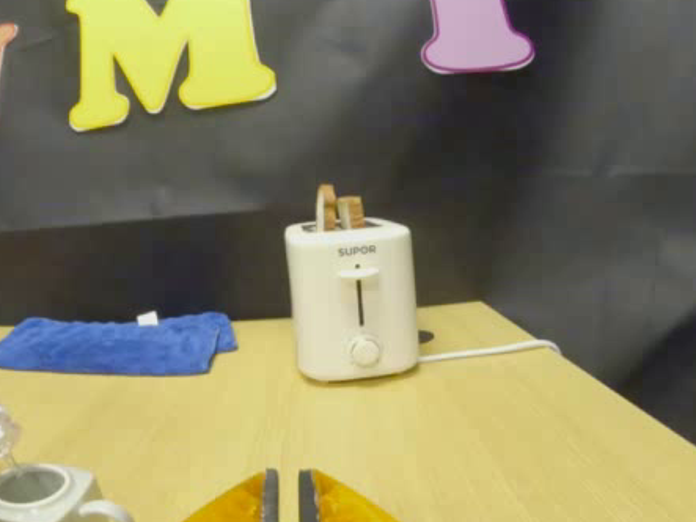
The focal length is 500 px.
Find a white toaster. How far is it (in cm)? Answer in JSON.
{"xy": [349, 261], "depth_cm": 46.8}
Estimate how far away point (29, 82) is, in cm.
76.4
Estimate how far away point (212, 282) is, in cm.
74.6
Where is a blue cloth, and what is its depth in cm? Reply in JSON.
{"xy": [71, 348], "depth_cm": 60.1}
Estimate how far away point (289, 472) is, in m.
0.319
